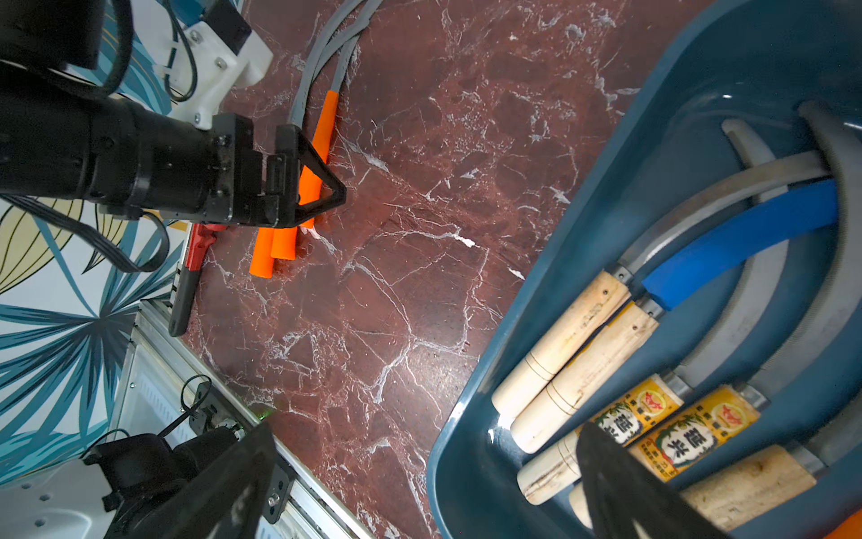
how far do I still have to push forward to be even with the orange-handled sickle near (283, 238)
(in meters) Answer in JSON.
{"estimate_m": 0.261}
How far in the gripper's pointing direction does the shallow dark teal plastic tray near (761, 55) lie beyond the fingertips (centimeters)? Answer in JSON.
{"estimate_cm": 13.5}
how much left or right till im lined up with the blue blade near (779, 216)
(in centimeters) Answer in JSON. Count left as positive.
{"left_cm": -20.8}
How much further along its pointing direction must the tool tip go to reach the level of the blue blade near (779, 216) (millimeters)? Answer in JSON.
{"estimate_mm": 110}
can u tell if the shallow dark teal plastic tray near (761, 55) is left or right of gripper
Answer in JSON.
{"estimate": "right"}
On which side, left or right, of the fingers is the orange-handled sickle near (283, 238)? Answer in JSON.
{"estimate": "left"}
